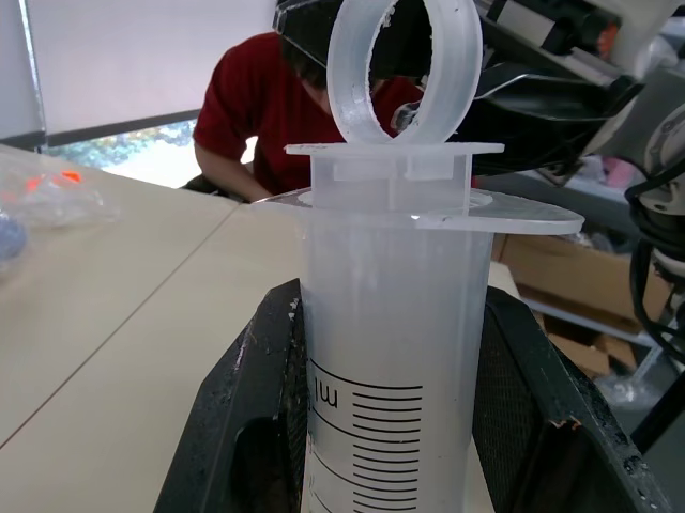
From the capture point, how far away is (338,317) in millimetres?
75

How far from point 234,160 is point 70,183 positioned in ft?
1.652

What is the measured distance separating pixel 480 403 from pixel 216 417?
5.0 cm

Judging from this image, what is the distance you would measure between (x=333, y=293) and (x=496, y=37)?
8.7cm

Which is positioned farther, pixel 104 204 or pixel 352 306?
pixel 104 204

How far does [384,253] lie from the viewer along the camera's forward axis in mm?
70

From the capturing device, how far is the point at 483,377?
81 millimetres

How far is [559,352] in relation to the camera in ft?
0.228

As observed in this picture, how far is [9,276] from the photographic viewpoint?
14.66 inches

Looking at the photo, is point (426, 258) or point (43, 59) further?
point (43, 59)

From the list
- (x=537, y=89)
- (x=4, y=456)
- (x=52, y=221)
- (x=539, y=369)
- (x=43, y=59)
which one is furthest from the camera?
(x=43, y=59)

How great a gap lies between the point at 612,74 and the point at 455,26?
0.076m

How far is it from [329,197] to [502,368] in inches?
1.68

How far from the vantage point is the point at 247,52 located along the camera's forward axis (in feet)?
2.855

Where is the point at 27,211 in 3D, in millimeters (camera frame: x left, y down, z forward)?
(295, -45, 388)

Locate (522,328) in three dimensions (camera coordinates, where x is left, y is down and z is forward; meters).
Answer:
(-0.033, 0.013, 0.077)

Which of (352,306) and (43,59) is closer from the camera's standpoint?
(352,306)

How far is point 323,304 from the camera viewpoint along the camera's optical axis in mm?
77

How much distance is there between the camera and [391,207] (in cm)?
7.0

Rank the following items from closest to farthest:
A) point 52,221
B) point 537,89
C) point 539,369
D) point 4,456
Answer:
point 539,369 → point 537,89 → point 4,456 → point 52,221

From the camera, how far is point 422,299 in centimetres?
7.2

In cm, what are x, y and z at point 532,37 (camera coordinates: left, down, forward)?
(-5.3, -6.3, 11.7)
